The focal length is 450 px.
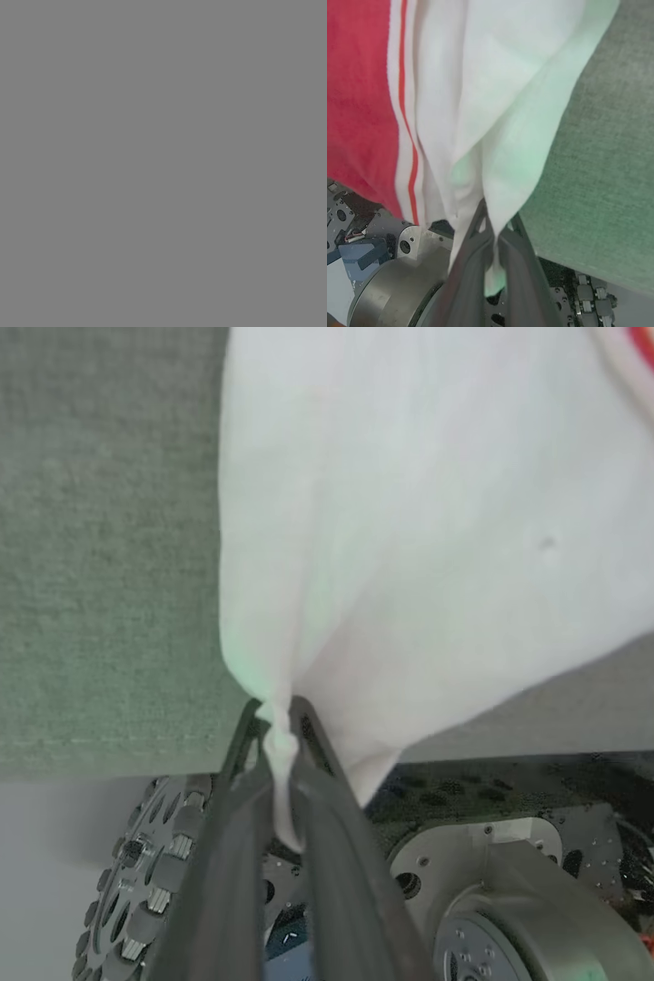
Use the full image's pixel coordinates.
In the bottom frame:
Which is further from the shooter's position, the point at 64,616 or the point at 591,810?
the point at 591,810

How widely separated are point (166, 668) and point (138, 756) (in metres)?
0.03

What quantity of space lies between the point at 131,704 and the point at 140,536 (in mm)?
39

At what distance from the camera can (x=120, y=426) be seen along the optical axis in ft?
0.23

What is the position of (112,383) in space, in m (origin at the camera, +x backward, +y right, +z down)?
(-0.066, -0.034, -0.044)

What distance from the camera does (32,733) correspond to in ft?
0.31

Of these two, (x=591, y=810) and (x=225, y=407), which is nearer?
(x=225, y=407)

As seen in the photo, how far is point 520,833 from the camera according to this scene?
1.320ft

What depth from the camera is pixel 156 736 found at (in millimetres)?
105

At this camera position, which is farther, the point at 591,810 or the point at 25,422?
the point at 591,810

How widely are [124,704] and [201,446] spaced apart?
0.06 metres

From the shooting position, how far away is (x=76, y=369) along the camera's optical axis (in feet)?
0.21

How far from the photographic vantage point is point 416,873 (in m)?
0.37

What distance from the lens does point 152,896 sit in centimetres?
24.8

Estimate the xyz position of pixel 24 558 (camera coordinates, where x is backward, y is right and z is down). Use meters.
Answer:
(-0.075, -0.055, -0.018)

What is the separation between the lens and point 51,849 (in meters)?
0.36

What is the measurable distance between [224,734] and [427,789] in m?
0.32
